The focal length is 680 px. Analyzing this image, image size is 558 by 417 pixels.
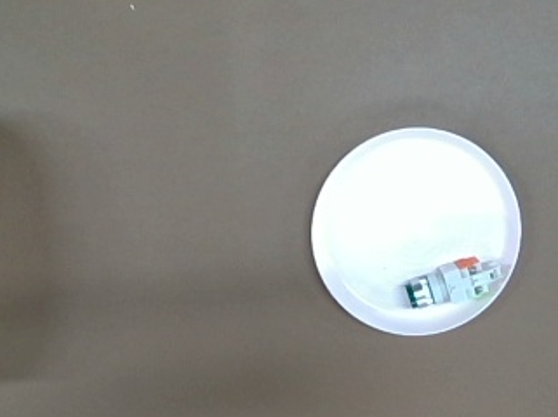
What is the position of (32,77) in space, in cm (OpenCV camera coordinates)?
(-22.2, -11.7, 63.7)

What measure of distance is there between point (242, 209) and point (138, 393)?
20.7 cm

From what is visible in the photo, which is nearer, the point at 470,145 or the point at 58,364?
the point at 470,145

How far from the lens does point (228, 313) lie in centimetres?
62.9

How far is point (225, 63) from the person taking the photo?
0.616 metres

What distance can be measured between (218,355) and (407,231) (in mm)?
212

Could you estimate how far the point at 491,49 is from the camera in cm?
58.8

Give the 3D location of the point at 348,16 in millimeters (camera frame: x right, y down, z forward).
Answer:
(61, -165, 601)

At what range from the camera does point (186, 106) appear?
0.623 metres

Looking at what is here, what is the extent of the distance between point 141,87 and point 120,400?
29.6cm

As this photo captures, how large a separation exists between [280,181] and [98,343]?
234mm

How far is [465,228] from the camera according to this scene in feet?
1.939

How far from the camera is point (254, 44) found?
612 millimetres

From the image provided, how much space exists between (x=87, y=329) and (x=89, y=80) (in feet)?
0.755

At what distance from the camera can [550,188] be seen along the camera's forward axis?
0.588 m

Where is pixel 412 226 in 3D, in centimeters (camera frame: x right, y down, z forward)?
(12.0, 1.7, 59.8)

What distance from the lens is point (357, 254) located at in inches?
23.82

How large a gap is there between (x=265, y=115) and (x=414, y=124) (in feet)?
0.435

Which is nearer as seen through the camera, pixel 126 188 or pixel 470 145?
pixel 470 145

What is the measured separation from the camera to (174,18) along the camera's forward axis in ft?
2.030
